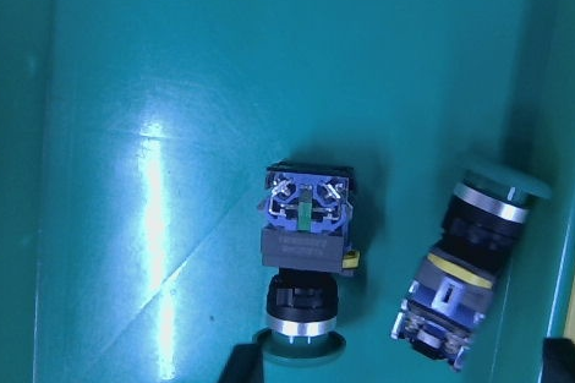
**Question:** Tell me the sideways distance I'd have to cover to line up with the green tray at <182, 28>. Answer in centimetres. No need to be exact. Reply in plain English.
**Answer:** Lining my fingers up with the green tray at <182, 28> takes a sideways move of 9 cm to the left.

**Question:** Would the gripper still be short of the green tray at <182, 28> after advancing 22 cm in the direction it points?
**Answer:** No.

